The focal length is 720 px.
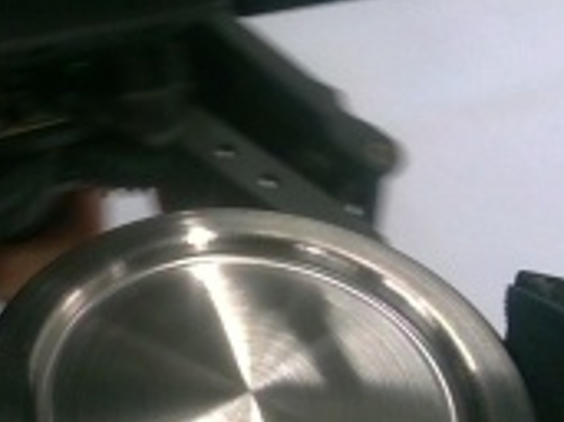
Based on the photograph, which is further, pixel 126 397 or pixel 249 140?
pixel 249 140

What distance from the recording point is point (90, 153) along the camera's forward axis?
13.8 centimetres

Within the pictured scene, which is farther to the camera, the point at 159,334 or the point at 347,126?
the point at 347,126

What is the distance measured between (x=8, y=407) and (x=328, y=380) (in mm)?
38

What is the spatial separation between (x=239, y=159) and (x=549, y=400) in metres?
0.076

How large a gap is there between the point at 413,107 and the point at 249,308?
0.376 metres

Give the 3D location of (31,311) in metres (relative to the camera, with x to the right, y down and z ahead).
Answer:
(-0.031, 0.012, 0.085)

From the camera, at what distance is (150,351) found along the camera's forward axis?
8.5 cm

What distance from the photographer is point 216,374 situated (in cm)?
8.4

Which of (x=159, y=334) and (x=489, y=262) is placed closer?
(x=159, y=334)

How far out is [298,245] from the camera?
10.1cm

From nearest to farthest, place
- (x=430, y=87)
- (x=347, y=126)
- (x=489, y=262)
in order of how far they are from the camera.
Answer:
(x=347, y=126)
(x=489, y=262)
(x=430, y=87)

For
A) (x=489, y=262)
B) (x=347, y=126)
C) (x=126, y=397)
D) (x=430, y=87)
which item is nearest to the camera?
(x=126, y=397)

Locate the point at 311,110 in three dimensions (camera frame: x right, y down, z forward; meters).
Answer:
(0.006, -0.021, 0.154)

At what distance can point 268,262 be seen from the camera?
0.322 feet

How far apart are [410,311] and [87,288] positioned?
1.65 inches

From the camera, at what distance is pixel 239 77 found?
15.5cm

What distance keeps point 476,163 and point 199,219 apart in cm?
33.6

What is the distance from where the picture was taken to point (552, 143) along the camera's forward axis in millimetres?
431

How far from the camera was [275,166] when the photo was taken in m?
0.147

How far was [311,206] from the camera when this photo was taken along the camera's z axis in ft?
0.477

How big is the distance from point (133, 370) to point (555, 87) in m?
0.442

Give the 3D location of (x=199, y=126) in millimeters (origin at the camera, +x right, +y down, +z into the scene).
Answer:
(-17, -17, 144)
